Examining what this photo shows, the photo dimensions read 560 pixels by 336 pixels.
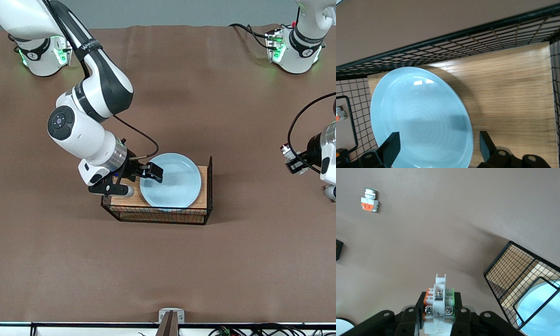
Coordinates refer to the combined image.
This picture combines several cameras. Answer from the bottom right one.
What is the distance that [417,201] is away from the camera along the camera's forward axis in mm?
424

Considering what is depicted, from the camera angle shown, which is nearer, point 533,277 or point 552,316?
point 533,277

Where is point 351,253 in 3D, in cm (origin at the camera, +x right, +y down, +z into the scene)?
(-34.9, -0.1, 48.0)

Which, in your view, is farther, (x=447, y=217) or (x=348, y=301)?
(x=348, y=301)

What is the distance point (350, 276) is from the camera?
1.676ft

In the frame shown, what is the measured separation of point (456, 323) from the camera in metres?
0.094

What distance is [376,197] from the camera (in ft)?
1.377

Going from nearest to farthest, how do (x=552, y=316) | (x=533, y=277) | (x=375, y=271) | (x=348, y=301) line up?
(x=533, y=277)
(x=552, y=316)
(x=375, y=271)
(x=348, y=301)

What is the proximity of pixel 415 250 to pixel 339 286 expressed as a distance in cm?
34.3

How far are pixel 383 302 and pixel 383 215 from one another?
34.8cm

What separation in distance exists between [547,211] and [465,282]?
1.211 feet

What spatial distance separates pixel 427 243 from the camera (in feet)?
1.546

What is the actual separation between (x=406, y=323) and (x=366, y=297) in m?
0.557

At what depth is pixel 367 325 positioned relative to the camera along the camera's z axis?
96 mm

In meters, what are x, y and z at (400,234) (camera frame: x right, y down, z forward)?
(-0.165, -0.064, 0.459)

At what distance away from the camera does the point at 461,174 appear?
399mm

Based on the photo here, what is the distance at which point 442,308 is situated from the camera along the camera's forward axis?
125 mm
